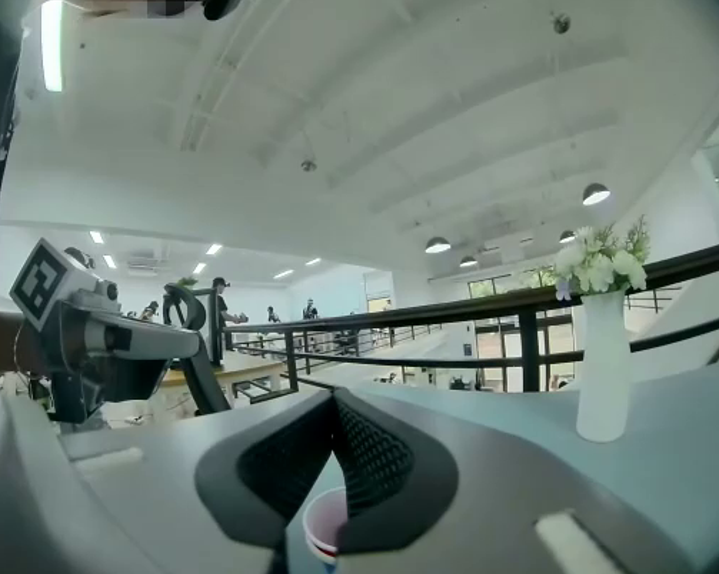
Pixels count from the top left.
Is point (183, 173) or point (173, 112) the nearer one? point (173, 112)
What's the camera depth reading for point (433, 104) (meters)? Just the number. 2.48
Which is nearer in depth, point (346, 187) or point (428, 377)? point (346, 187)
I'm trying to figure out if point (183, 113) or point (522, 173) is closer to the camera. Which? point (183, 113)
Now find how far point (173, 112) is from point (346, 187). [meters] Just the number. 3.25
